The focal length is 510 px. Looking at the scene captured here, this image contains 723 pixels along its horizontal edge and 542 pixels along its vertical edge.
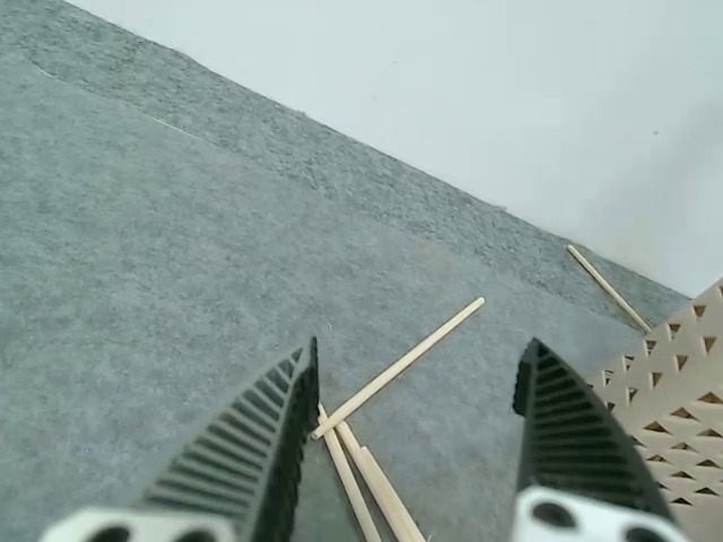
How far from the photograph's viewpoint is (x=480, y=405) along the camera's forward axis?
0.869 ft

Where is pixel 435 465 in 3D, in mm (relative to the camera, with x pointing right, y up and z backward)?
(38, -89, -230)

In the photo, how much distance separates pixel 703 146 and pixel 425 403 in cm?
38.7

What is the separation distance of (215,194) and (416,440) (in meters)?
0.155

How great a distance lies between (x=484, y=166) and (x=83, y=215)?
0.360 meters

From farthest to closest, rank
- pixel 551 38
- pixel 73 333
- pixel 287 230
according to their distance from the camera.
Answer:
pixel 551 38
pixel 287 230
pixel 73 333

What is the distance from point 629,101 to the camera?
427 millimetres

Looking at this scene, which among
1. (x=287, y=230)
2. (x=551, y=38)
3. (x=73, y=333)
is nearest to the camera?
(x=73, y=333)

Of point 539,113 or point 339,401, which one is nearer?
point 339,401

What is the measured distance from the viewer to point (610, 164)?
0.474 meters

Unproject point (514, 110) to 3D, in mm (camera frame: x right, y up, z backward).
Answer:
(140, 135, -439)

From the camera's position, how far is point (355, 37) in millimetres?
388

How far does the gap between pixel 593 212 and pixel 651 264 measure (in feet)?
0.366

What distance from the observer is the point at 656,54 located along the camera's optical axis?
0.399 m

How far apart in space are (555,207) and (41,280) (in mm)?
453

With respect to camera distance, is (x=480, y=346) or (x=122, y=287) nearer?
(x=122, y=287)

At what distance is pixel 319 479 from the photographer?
0.653 feet

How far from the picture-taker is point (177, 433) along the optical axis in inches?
7.30

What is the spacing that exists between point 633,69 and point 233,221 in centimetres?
34.9

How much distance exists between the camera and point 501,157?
470 mm

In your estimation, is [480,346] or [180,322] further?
[480,346]

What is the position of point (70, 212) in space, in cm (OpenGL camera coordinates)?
(-11.7, 2.3, -21.5)

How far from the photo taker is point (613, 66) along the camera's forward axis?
0.408 metres
